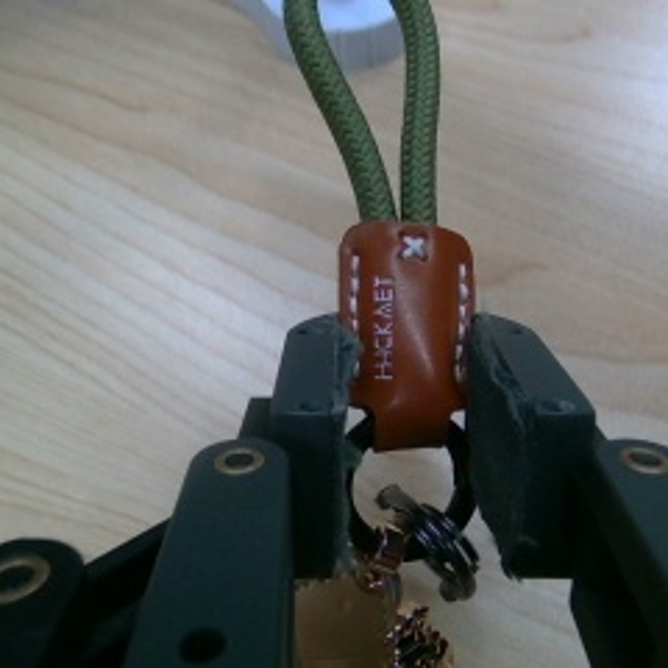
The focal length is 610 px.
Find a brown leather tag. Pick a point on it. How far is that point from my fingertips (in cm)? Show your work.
Where the fingertips would meet: at (405, 368), depth ≈ 11.2 cm
Brown leather tag: at (404, 260), depth ≈ 9.5 cm
Ahead = object depth − fingertip depth = 9.5 − 11.2 = -1.7 cm
Right of the fingertips ≈ -0.1 cm
Down from the fingertips ≈ -1.8 cm
Straight-line distance = √(ahead² + right² + down²) = √((-1.7)² + (-0.1)² + (-1.8)²) = 2.5 cm
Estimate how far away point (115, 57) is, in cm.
21.0
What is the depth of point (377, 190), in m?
0.105
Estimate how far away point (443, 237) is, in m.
0.096
